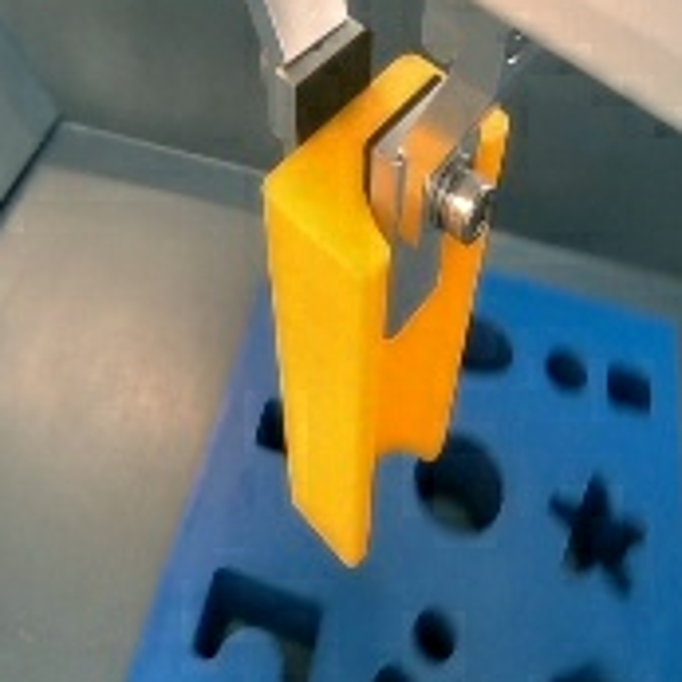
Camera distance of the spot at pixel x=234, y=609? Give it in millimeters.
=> 293 millimeters
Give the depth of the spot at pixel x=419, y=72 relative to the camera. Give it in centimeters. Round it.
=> 14 centimeters
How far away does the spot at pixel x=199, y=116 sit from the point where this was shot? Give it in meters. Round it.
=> 0.46 meters
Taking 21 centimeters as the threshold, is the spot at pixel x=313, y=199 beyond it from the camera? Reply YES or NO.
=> NO
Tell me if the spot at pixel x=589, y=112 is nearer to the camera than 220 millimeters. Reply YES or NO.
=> NO
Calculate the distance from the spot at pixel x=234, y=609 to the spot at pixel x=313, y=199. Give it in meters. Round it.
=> 0.21 meters
